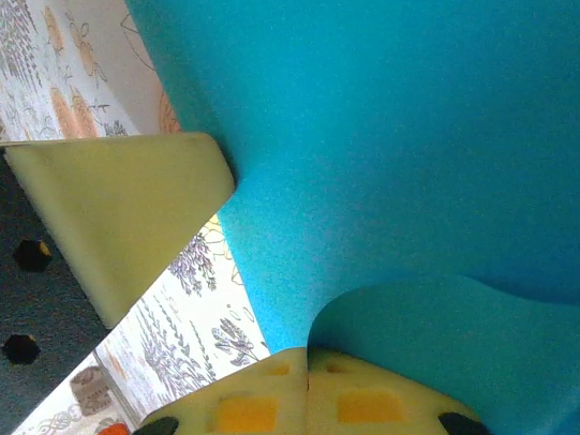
How far off is pixel (99, 240) from whoever took this picture?
A. 18 millimetres B. 73 millimetres C. 147 millimetres D. 37 millimetres
-> B. 73 millimetres
which one is more distant pixel (78, 128) or pixel (327, 320)
A. pixel (327, 320) B. pixel (78, 128)
-> B. pixel (78, 128)
distance pixel (354, 119) and pixel (78, 303)
A. 27 millimetres B. 57 millimetres C. 120 millimetres
-> B. 57 millimetres
